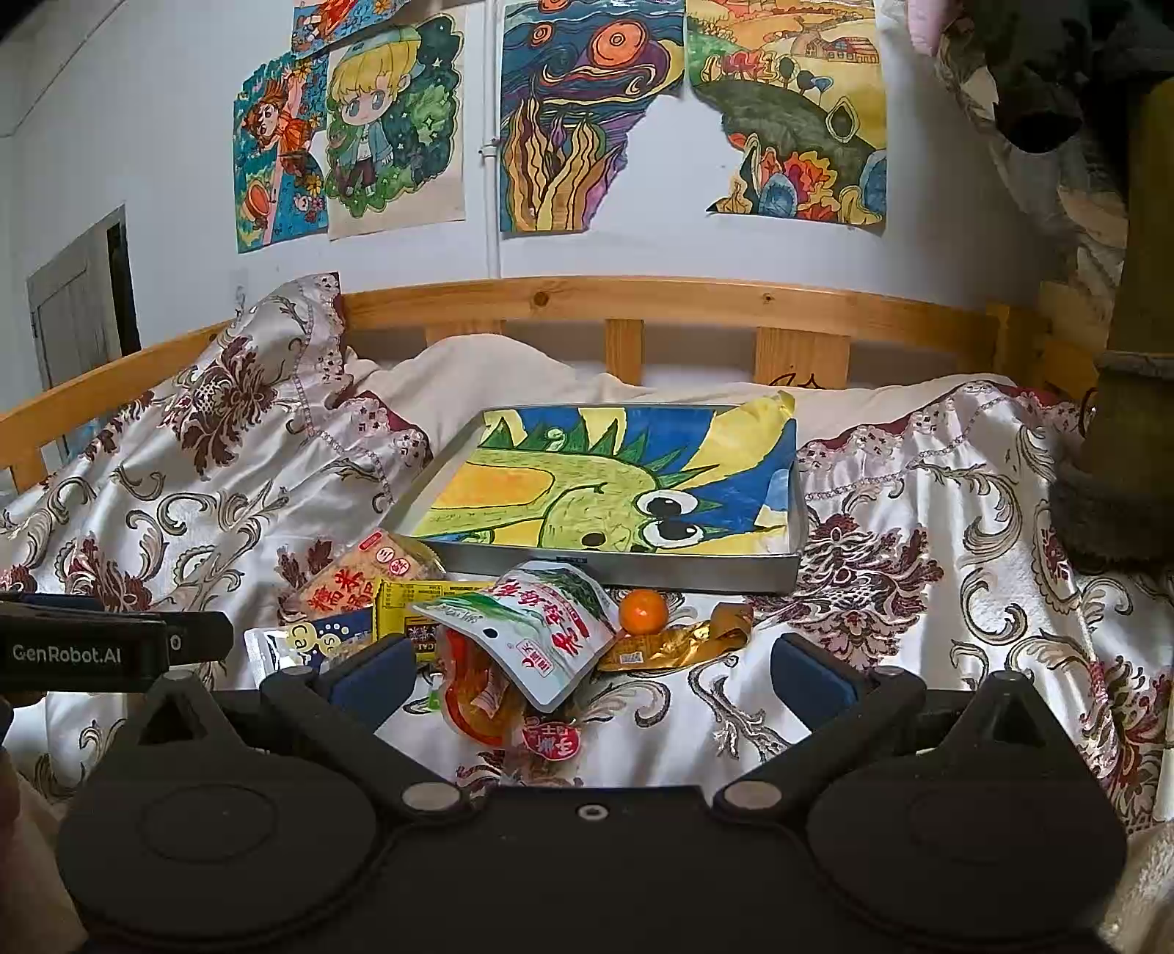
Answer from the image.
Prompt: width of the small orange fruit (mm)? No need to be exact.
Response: 33 millimetres

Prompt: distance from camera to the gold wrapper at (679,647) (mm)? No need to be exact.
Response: 326 millimetres

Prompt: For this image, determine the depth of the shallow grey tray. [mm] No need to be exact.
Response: 396 millimetres

